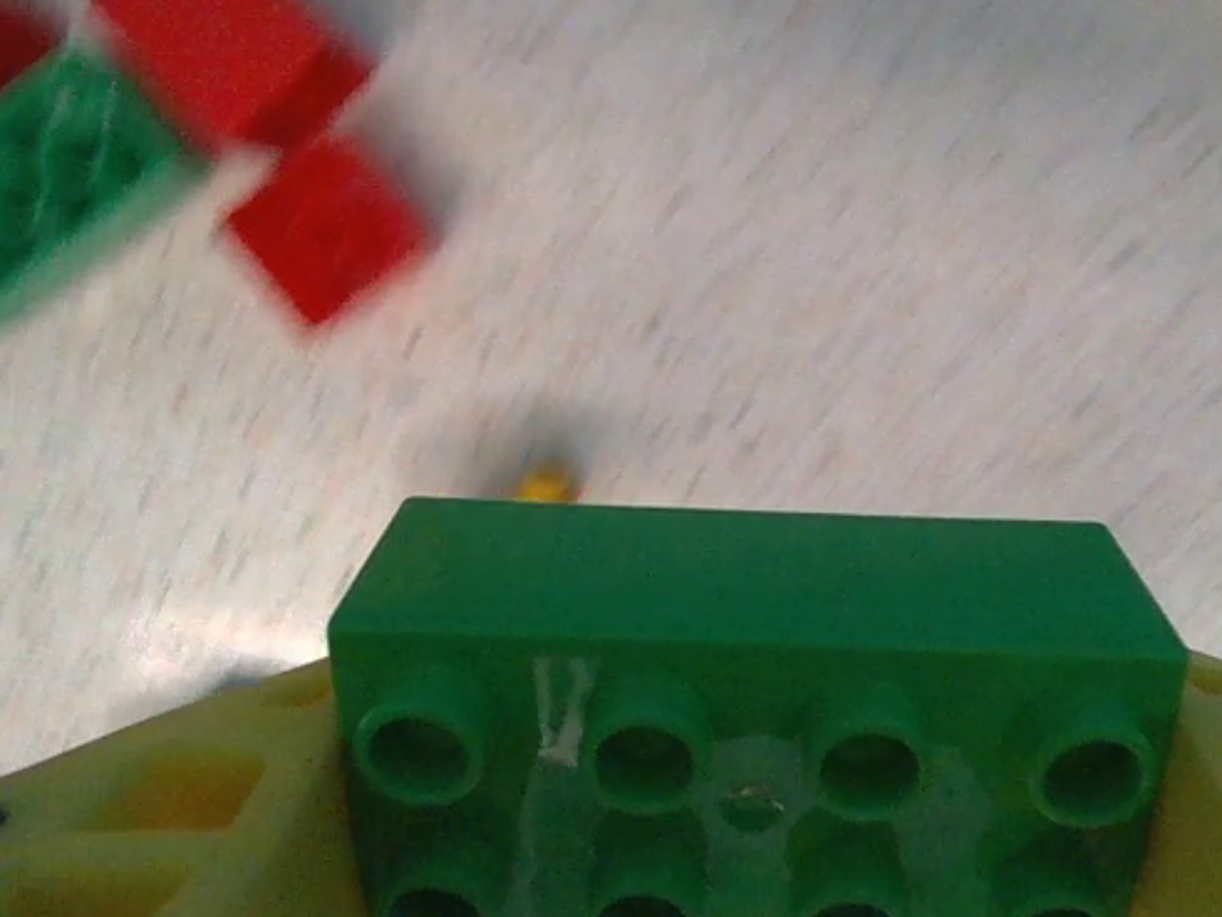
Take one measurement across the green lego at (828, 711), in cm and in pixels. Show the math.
True size ≈ 6.4 cm
Endpoints: (338, 711), (1176, 711)
Size in pixels = 1176 - 338 = 838 px
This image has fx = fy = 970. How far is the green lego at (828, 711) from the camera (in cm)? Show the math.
Depth = focal length * true size / size in pixels = 970 * 6.4 / 838 = 7.4 cm
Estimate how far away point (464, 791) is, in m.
0.07
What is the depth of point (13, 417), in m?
0.23
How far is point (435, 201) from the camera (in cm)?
22.7
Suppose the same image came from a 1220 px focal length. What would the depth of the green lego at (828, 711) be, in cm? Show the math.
Depth = focal length * true size / size in pixels = 1220 * 6.4 / 838 = 9.3 cm
